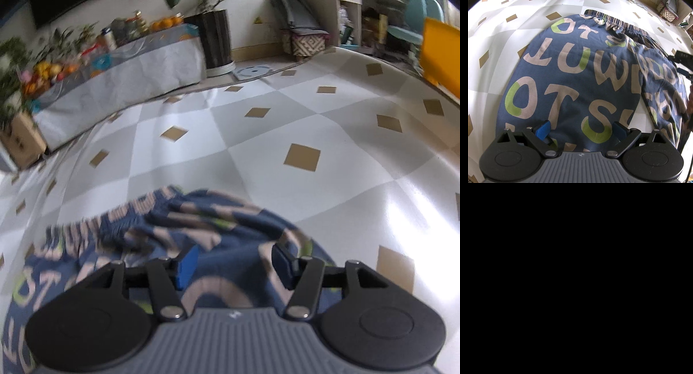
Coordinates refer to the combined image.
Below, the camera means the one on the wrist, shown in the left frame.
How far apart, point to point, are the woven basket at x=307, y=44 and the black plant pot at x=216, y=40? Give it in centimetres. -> 65.5 centimetres.
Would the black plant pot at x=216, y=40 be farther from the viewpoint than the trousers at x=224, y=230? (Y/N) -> Y.
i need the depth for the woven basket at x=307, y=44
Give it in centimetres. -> 117.9 centimetres.
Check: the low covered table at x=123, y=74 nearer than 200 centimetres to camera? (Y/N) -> Y.
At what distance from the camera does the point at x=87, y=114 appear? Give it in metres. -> 1.075 metres.
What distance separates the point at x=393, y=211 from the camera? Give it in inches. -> 6.9 inches.
